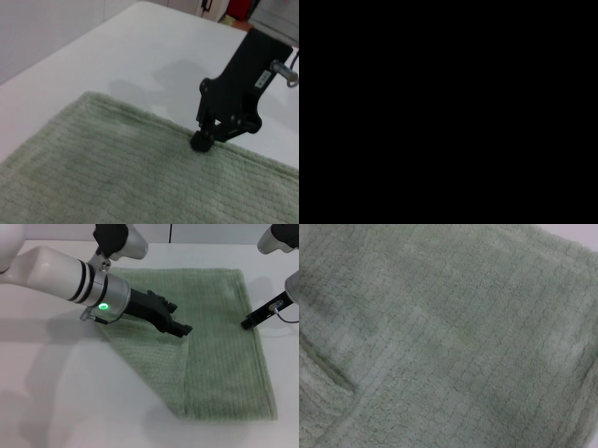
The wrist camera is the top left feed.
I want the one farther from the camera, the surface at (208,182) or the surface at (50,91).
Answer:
the surface at (50,91)
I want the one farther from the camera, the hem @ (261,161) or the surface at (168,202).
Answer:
the hem @ (261,161)
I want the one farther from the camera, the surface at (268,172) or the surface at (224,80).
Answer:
the surface at (268,172)
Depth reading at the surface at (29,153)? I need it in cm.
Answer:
28.9 cm
